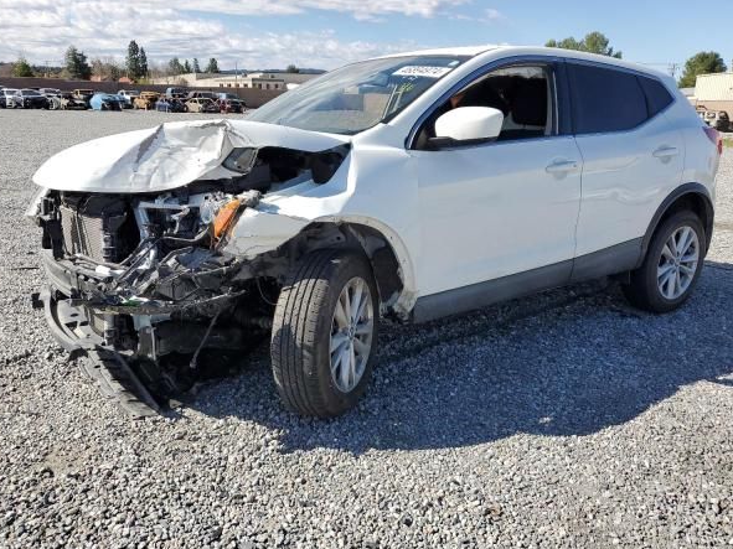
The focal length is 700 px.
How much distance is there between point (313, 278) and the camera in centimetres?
338

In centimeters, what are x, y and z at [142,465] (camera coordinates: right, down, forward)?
(-102, 87, 316)

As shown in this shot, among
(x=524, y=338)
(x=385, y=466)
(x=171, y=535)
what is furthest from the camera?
(x=524, y=338)

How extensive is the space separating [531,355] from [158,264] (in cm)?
255

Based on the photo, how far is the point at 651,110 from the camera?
211 inches

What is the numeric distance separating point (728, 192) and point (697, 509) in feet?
36.2

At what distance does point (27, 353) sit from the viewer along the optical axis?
4349 millimetres

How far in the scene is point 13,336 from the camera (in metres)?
4.61

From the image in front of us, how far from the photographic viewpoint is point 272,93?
7194cm

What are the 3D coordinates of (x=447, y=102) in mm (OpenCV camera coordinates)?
(460, -984, 3993)

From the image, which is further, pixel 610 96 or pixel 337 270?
pixel 610 96

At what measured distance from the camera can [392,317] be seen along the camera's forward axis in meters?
4.09

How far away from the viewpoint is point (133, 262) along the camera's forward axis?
3212mm

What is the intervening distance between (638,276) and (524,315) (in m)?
0.96

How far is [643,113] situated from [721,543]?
347cm

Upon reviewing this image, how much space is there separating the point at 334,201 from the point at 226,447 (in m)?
1.29

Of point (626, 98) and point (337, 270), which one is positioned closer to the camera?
point (337, 270)

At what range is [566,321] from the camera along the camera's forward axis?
17.3ft

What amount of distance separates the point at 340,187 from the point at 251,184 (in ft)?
1.45

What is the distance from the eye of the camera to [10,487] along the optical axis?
9.73 ft

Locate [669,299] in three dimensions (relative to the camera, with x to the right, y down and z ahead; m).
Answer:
(2.39, 0.20, 5.54)

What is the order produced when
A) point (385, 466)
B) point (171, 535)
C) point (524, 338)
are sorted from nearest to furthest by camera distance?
point (171, 535)
point (385, 466)
point (524, 338)
